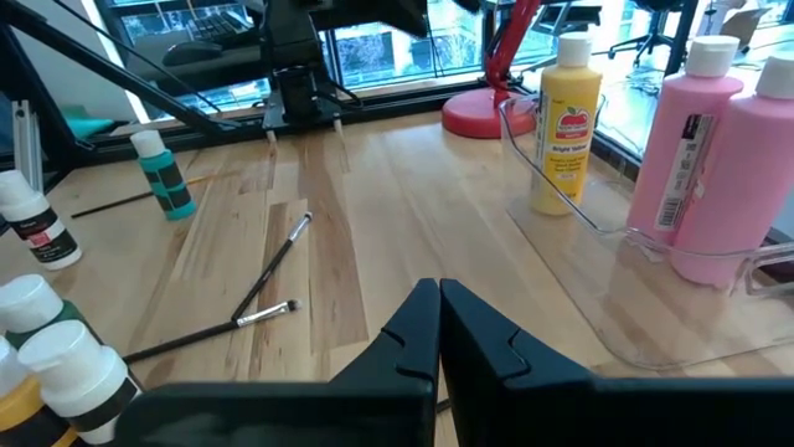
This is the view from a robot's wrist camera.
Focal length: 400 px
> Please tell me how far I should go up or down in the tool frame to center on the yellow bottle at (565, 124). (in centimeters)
1.4 centimeters up
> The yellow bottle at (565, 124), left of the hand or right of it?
right
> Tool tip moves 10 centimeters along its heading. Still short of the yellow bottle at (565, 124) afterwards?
yes
